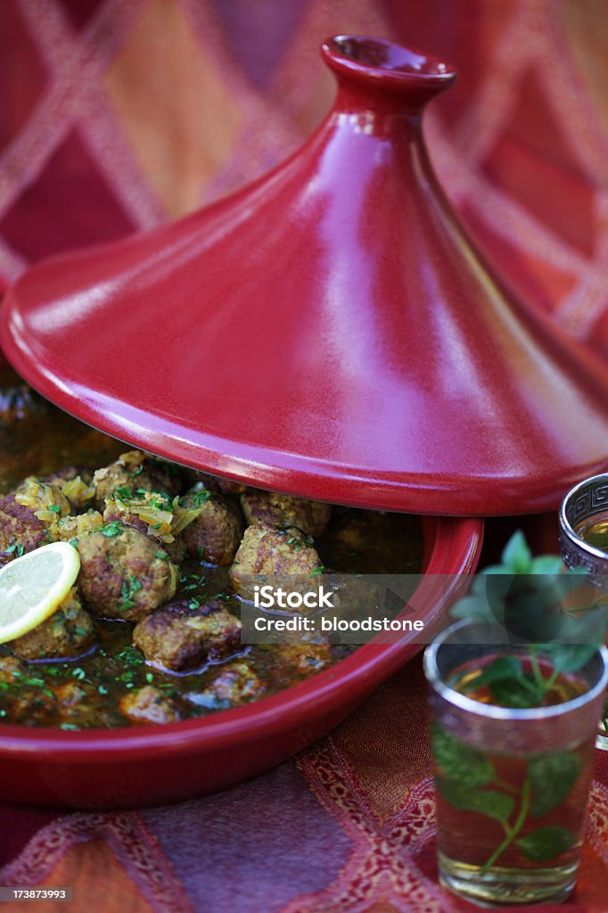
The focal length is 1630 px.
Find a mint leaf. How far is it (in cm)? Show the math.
Location: (477, 800)
Edge pixels: (435, 787), (512, 810)
Apparent size = sqrt((512 - 435)^2 + (810 - 787)^2) = 80 px
Physical size ≈ 2.8 cm
Depth = focal length * physical size / apparent size = 1630 * 2.8 / 80 = 57.0 cm
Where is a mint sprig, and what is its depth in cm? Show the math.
Location: (507, 796)
Edge pixels: (432, 749), (575, 834)
Apparent size = sqrt((575 - 432)^2 + (834 - 749)^2) = 166 px
Physical size ≈ 5.8 cm
Depth = focal length * physical size / apparent size = 1630 * 5.8 / 166 = 57.0 cm
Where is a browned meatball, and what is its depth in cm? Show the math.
Location: (187, 635)
Edge pixels: (134, 642), (240, 629)
Apparent size = sqrt((240 - 134)^2 + (642 - 629)^2) = 107 px
Physical size ≈ 4.3 cm
Depth = focal length * physical size / apparent size = 1630 * 4.3 / 107 = 65.5 cm
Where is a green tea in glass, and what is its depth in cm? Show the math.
Location: (512, 760)
Edge pixels: (512, 645), (512, 903)
Apparent size = 903 - 645 = 258 px
Physical size ≈ 9.0 cm
Depth = focal length * physical size / apparent size = 1630 * 9.0 / 258 = 56.9 cm
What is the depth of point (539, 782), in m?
0.56
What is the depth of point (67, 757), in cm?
58.0
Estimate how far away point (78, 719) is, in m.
0.62
